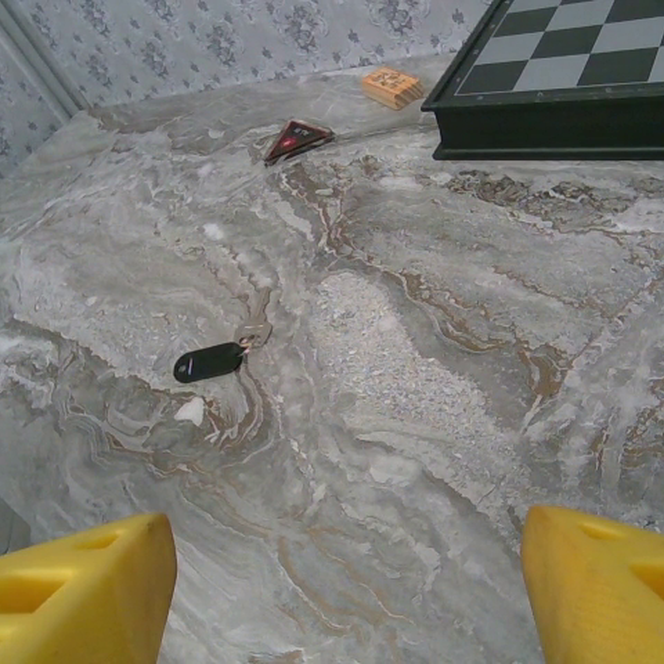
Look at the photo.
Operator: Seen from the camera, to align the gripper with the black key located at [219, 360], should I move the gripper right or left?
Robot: Left
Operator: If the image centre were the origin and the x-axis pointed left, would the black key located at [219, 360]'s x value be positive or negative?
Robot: Positive
